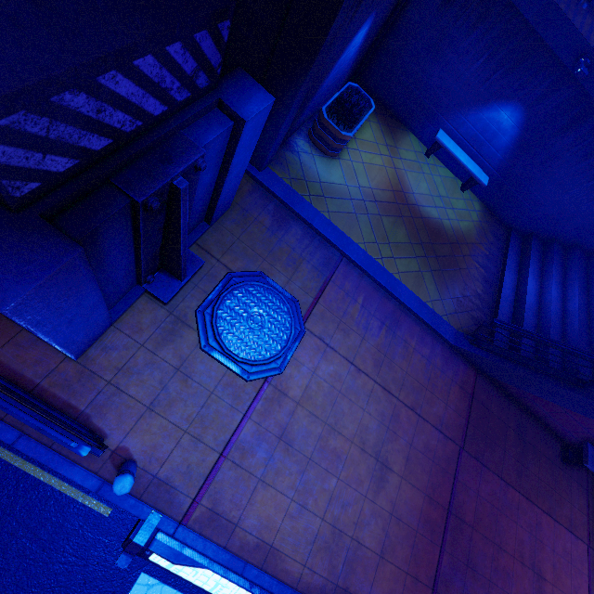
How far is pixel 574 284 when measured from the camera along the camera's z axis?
32.1 feet

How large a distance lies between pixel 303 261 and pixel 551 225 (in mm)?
9973

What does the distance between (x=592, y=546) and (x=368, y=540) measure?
750 centimetres

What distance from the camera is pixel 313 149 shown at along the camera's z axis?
26.5ft

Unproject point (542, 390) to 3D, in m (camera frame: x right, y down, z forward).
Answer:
(6.34, 2.41, 7.67)

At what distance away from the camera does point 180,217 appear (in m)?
3.75

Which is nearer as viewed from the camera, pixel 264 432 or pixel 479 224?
pixel 264 432

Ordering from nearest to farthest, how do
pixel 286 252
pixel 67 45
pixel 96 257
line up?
pixel 67 45, pixel 96 257, pixel 286 252

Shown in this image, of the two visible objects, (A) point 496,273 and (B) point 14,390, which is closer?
(B) point 14,390

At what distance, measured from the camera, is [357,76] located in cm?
1002

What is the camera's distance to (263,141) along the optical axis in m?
6.33

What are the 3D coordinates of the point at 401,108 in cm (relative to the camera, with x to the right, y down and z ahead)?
(358, -648, 1020)

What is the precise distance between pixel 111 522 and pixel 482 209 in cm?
1340

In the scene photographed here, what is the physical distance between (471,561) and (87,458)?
303 inches

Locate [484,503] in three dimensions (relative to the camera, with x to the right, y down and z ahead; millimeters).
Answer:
(4383, 4816, 6926)

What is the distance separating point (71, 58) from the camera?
197cm

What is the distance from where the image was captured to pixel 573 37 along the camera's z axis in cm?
730

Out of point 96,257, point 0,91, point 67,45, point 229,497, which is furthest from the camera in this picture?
point 229,497

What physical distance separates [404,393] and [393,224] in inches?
183

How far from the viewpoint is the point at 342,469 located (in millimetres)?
5715

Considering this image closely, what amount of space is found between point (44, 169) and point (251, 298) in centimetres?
385

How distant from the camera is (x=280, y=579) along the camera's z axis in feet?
15.4

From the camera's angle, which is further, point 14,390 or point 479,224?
point 479,224
